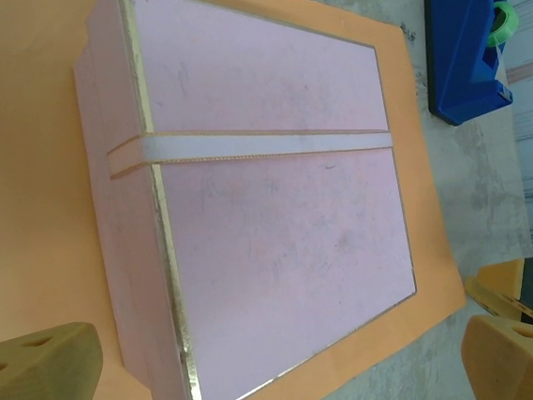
Input: Do I correct left or right to get aligned with the paper at (35, 167)? Reply in plain English.
Output: The paper at (35, 167)? left.
Input: pointing at the box at (269, 214): required horizontal and vertical move
No need to be exact. Reply in plain English.
Output: Adjust 3 millimeters left and 3 millimeters up.
Input: find the forward offset of the paper at (35, 167) from the fingertips along the gripper's pointing direction
No need to be exact. Reply in plain English.
Output: Around 76 millimeters forward.
Input: how far forward must the claw go to be level with the box at (269, 214)
No need to be exact. Reply in plain English.
Output: 61 millimeters ahead.
